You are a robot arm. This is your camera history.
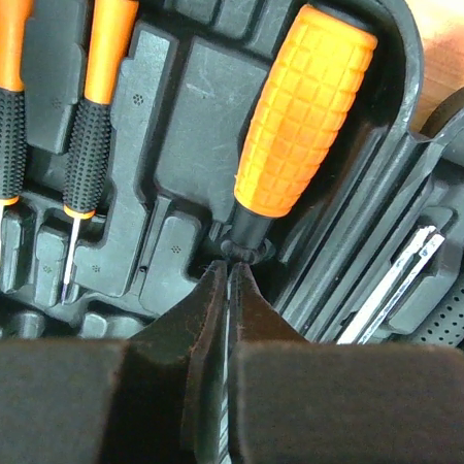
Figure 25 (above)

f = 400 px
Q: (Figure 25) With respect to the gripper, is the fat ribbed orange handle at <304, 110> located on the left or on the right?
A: right
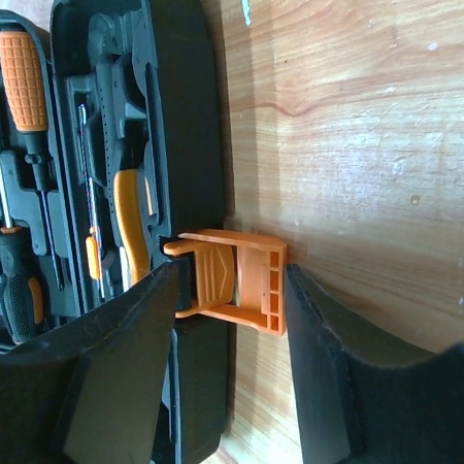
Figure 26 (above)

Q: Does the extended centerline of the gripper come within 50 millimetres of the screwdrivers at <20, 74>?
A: no
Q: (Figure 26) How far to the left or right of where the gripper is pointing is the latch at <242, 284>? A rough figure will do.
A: right by 4 millimetres
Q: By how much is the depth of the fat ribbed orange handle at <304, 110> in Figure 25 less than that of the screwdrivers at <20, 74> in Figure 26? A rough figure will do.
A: 112 millimetres
